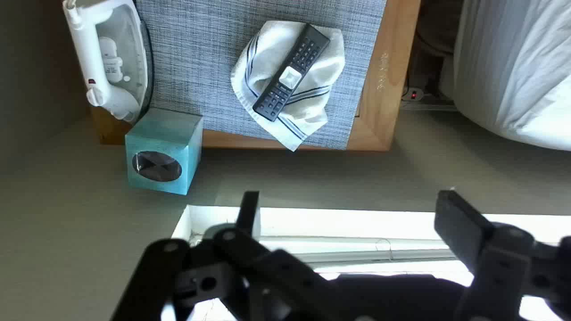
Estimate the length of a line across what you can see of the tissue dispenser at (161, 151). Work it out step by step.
True size ≈ 16.5 cm
Edges: (156, 190), (168, 110)
Size in the image = √((168 - 156)² + (190 - 110)²) = 81 px
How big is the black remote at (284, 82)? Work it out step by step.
True size ≈ 18.5 cm
Edges: (263, 116), (318, 31)
Size in the image = √((318 - 263)² + (116 - 31)²) = 101 px
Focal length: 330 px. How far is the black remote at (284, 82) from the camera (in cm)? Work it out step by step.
Distance from the camera = focal length · true size / size in the image = 330 · 18.5 / 101 = 60.4 cm
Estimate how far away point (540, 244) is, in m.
0.118
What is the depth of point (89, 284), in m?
0.506
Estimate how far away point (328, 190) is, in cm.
72.9
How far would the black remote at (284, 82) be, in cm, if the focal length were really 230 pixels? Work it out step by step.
Distance from the camera = focal length · true size / size in the image = 230 · 18.5 / 101 = 42.1 cm
